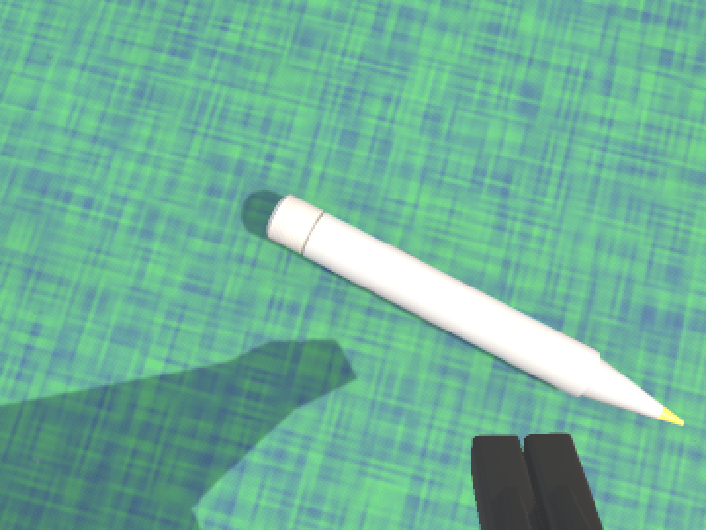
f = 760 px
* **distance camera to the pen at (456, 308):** 15.5 centimeters.
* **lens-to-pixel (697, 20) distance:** 17.9 centimeters.
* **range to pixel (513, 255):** 16.8 centimeters.
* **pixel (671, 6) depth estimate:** 18.0 centimeters.
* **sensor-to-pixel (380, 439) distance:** 16.0 centimeters.
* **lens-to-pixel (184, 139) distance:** 17.4 centimeters.
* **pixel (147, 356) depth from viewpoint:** 16.4 centimeters.
